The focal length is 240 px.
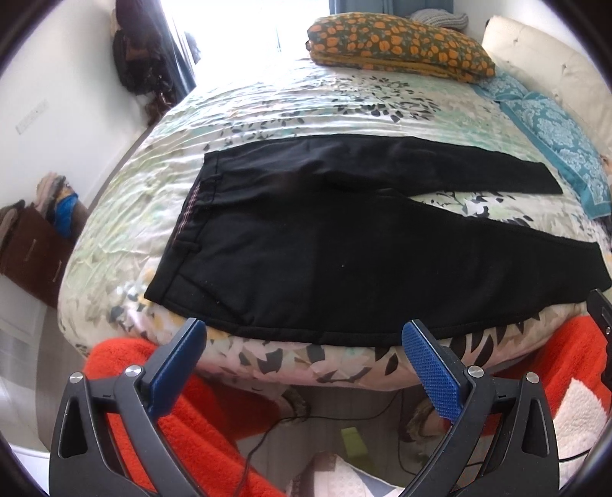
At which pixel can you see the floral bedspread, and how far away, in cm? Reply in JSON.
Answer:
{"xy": [306, 99], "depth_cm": 61.1}

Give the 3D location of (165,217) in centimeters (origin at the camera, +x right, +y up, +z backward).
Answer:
(-25.9, 6.7, -38.9)

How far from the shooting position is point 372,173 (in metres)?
0.353

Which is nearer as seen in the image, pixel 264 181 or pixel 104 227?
pixel 264 181

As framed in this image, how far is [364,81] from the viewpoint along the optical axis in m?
0.712

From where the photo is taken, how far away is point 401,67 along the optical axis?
2.554ft

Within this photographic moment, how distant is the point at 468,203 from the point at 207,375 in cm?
48.8

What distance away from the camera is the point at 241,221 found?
33.5 cm

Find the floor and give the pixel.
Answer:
(291,424)

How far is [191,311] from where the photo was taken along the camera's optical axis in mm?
262

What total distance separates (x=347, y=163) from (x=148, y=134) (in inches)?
95.58

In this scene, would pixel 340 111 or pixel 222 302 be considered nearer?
pixel 222 302

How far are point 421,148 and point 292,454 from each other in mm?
848

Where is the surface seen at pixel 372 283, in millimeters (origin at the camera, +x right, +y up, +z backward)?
(81, -36, -263)

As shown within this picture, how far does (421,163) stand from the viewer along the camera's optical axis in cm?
38.2

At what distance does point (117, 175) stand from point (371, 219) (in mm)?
735

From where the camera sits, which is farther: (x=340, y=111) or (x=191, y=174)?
(x=340, y=111)

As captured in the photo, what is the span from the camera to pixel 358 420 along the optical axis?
52.9cm

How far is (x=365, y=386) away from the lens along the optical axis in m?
0.235
